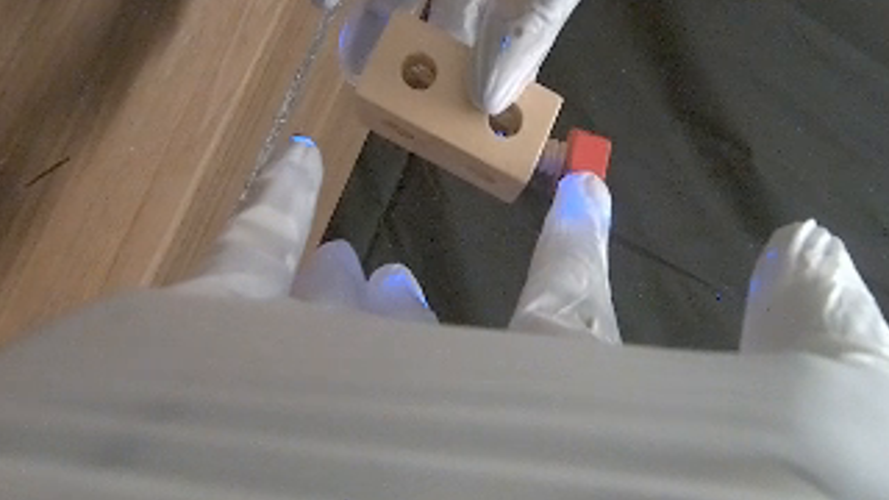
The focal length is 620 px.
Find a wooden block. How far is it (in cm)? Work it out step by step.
Position in the image: (412, 104)
Edges: (371, 61), (539, 154)
Apparent size = √((539 - 371)² + (154 - 61)²) = 192 px
Physical size ≈ 6.0 cm
Depth = focal length × physical size / apparent size = 620 × 6.0 / 192 = 19.4 cm
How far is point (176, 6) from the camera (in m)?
0.277
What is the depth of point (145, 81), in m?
0.276
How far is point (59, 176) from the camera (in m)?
0.246
